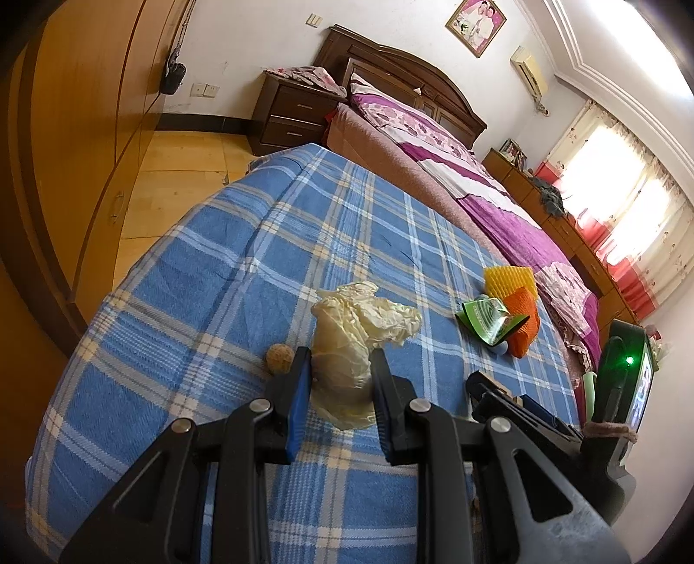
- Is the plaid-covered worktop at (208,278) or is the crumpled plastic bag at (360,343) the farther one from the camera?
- The plaid-covered worktop
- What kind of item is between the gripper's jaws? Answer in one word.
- Plastic
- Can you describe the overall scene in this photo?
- The photo shows a bedroom with a bed in purple and white bedding, a dark wooden nightstand and a bright curtained window. In front is a surface covered with a blue plaid cloth, with several small items on it. Black gripper jaws reach in from the bottom edge.
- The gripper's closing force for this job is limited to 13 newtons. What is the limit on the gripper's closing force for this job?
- The closing force is limited to 13 newtons.
